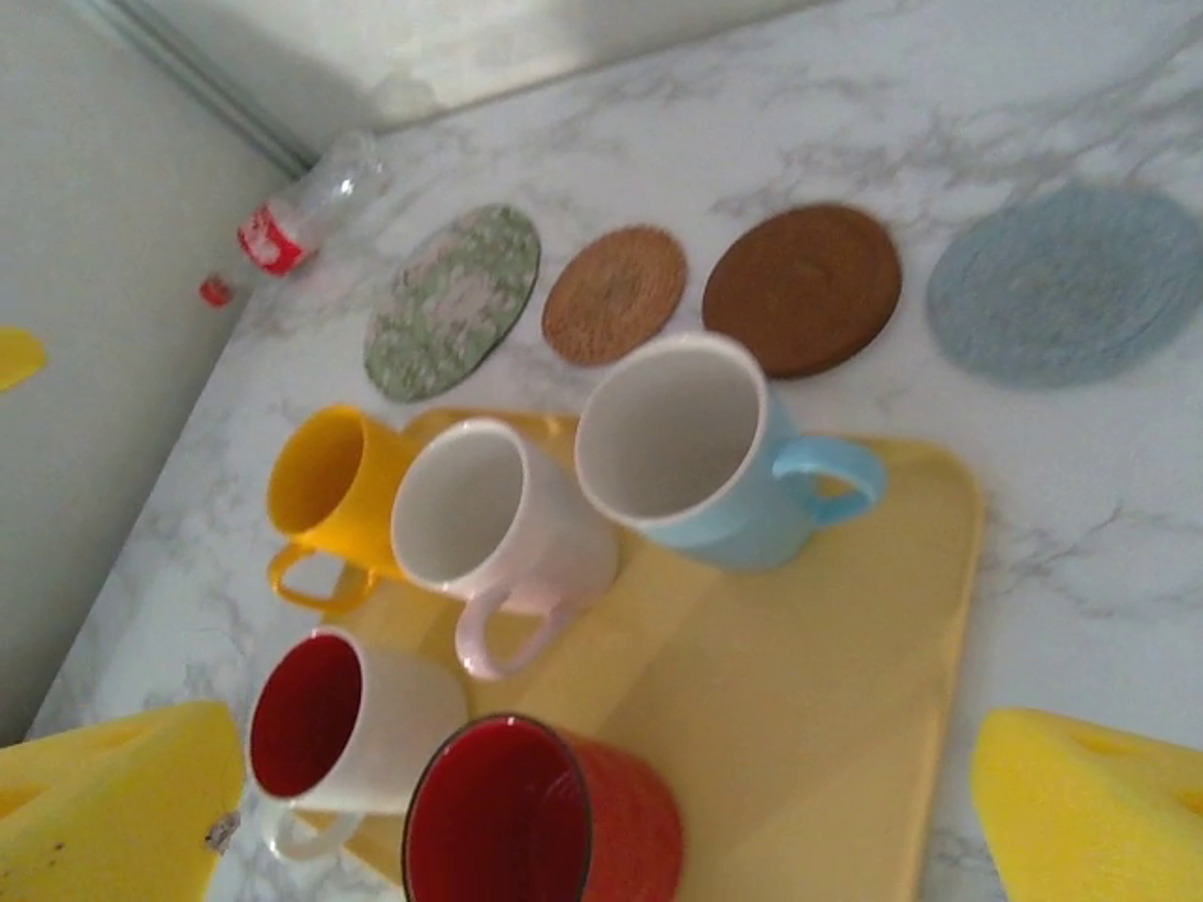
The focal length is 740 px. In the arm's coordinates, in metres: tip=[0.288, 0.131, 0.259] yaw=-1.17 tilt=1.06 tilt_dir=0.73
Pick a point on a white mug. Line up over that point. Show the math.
White mug: pixel (519, 564)
Spot straight below the gripper: (936, 849)
Offset right in the image ≈ -0.133 m
Offset up in the image ≈ 0.107 m
Image right, in the arm's axes = (cos(yaw), sin(yaw)) = (cos(-1.17), sin(-1.17)) = (0.390, -0.921)
Image up, in the arm's axes = (-sin(yaw), cos(yaw)) = (0.921, 0.390)
Move = offset right · image right + offset up · image up = -0.133 · (0.390, -0.921) + 0.107 · (0.921, 0.390) = (0.047, 0.164) m
New position = tip + move = (0.288, 0.131) + (0.047, 0.164) = (0.335, 0.295) m
Distance to move = √(0.047² + 0.164²) = 0.171 m
Lined up already (within 0.02 m)? 0.171 ≥ 0.02, so no
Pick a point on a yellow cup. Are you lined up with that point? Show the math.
Yellow cup: pixel (341, 468)
Spot straight below the gripper: (936, 849)
Offset right in the image ≈ -0.286 m
Offset up in the image ≈ 0.207 m
Image right, in the arm's axes = (cos(yaw), sin(yaw)) = (cos(-1.17), sin(-1.17)) = (0.390, -0.921)
Image up, in the arm's axes = (-sin(yaw), cos(yaw)) = (0.921, 0.390)
Move = offset right · image right + offset up · image up = -0.286 · (0.390, -0.921) + 0.207 · (0.921, 0.390) = (0.079, 0.344) m
New position = tip + move = (0.288, 0.131) + (0.079, 0.344) = (0.367, 0.475) m
Distance to move = √(0.079² + 0.344²) = 0.353 m
Lined up (within 0.02 m)? 0.353 ≥ 0.02, so no
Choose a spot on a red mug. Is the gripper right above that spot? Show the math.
Red mug: pixel (529, 812)
Spot straight below the gripper: (936, 849)
Offset right in the image ≈ -0.175 m
Offset up in the image ≈ 0.018 m
Image right, in the arm's axes = (cos(yaw), sin(yaw)) = (cos(-1.17), sin(-1.17)) = (0.390, -0.921)
Image up, in the arm's axes = (-sin(yaw), cos(yaw)) = (0.921, 0.390)
Move = offset right · image right + offset up · image up = -0.175 · (0.390, -0.921) + 0.018 · (0.921, 0.390) = (-0.052, 0.168) m
New position = tip + move = (0.288, 0.131) + (-0.052, 0.168) = (0.236, 0.299) m
Distance to move = √((-0.052)² + 0.168²) = 0.176 m
Lined up (within 0.02 m)? 0.176 ≥ 0.02, so no
